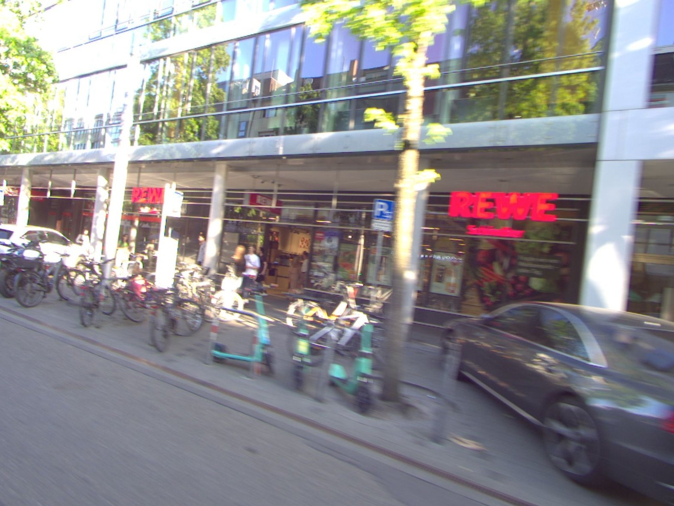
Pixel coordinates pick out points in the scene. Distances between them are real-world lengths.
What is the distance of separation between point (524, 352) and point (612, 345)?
3.41 ft

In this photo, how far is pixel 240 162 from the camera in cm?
1194

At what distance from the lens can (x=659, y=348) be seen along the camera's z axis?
12.7 feet

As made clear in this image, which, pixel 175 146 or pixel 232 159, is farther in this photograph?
pixel 175 146

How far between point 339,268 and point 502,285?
5.09 metres

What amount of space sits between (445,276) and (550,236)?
2.89 m

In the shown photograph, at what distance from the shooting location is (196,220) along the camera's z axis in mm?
17567

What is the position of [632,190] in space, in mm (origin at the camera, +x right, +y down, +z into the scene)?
(4950, -995, 7199)

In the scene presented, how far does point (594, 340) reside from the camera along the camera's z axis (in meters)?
4.02

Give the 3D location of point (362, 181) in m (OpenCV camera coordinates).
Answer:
(0.73, -2.01, 12.20)

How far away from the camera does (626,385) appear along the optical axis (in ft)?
11.4

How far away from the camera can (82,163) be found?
15.9 meters

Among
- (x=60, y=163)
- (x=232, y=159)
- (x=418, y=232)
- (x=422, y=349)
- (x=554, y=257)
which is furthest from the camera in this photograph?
(x=60, y=163)

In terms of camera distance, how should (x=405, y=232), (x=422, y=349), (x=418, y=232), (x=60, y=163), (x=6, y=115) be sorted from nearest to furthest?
(x=405, y=232) → (x=422, y=349) → (x=418, y=232) → (x=6, y=115) → (x=60, y=163)

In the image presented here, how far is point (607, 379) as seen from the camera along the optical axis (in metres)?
3.63

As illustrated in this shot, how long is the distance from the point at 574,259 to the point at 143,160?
1334cm

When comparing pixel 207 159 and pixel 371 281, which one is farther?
pixel 371 281

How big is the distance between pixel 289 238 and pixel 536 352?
75.6 feet

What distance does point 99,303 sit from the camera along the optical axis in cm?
715

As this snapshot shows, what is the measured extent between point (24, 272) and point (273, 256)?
13488 millimetres

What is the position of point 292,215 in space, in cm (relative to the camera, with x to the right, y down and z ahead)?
(-165, -132, 1535)

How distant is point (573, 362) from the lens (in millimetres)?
4080
